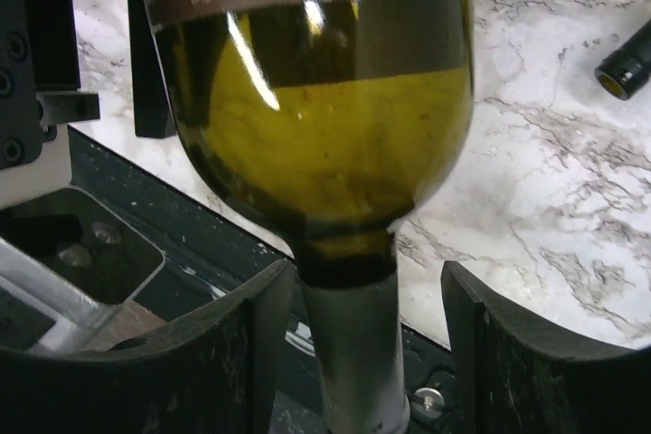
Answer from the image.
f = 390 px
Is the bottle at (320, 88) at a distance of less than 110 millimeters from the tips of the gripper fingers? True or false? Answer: true
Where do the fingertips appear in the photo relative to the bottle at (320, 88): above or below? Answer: below
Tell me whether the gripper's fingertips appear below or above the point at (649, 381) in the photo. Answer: above
